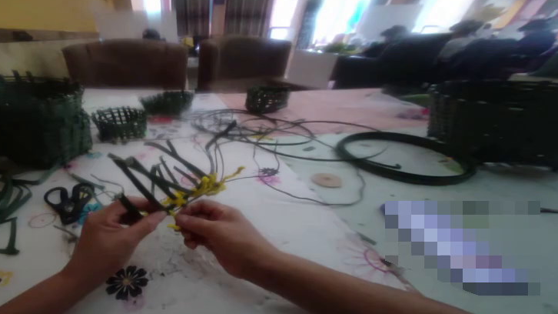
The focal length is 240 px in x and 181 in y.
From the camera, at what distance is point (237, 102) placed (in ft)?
3.408

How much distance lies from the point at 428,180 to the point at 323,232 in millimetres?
327

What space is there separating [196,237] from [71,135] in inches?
15.99

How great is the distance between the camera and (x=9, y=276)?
19.6cm

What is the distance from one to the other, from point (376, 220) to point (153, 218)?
1.204 feet

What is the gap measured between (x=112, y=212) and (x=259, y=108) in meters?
0.794

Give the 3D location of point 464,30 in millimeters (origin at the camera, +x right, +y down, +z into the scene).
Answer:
(2015, -1945, 3838)

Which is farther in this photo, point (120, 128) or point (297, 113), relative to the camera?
point (297, 113)

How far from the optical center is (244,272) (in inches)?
9.40

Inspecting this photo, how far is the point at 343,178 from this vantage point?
1.882ft

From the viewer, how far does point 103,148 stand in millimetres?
524

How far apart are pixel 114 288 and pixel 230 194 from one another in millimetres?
258

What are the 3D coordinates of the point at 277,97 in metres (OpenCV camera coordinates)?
(-0.014, -0.289, 0.948)

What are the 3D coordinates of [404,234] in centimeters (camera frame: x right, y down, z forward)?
(19.1, 16.8, 48.0)

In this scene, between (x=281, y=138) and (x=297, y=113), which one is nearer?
(x=281, y=138)

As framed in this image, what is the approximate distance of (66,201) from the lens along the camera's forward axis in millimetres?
320

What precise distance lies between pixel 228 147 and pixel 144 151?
0.712 feet

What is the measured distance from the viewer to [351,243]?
39.2cm

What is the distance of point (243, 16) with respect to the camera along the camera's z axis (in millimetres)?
5162

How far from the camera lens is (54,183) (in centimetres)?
35.6
